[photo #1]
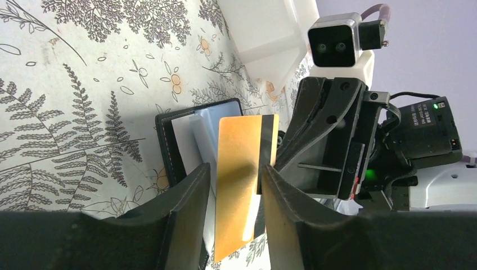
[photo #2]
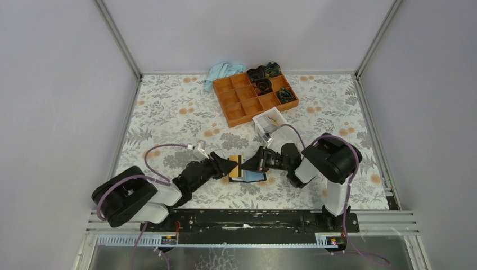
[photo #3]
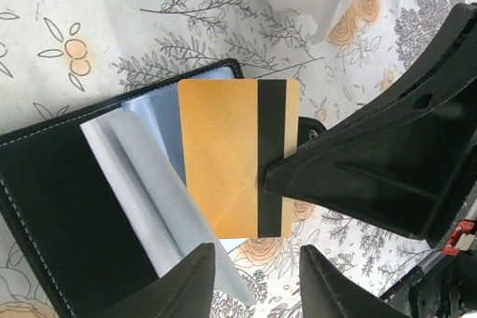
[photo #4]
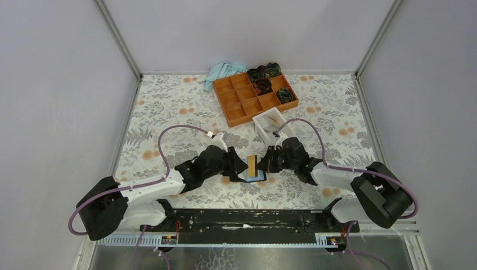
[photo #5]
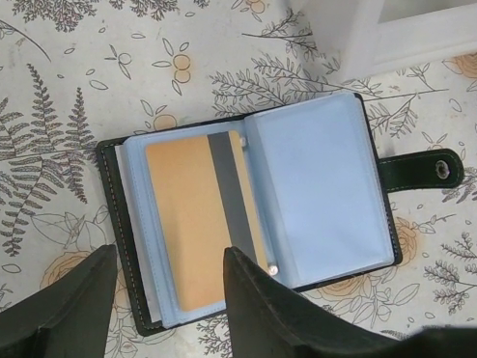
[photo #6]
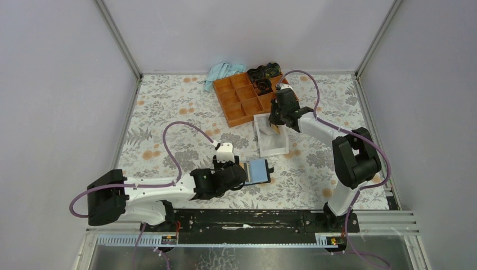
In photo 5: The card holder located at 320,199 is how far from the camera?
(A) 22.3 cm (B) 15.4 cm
A
